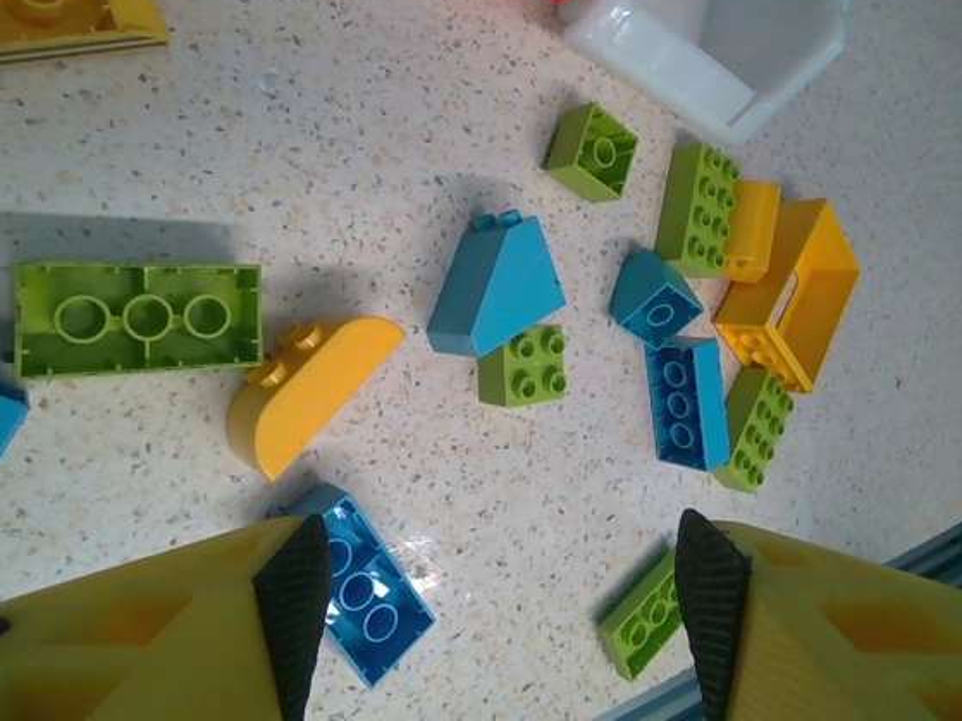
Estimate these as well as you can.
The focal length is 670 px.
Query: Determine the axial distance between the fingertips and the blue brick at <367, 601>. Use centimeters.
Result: It's 9 centimeters.
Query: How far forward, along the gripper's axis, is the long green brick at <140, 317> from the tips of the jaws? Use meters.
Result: 0.10 meters in the pointing direction.
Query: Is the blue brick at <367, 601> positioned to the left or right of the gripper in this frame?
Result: Left, as far as I can tell.
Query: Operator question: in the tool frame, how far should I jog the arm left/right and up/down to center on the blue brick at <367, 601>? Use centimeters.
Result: Go 5 centimeters to the left and 12 centimeters down.
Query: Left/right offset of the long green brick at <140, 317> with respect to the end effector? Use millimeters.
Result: Maybe 105 millimeters to the left.
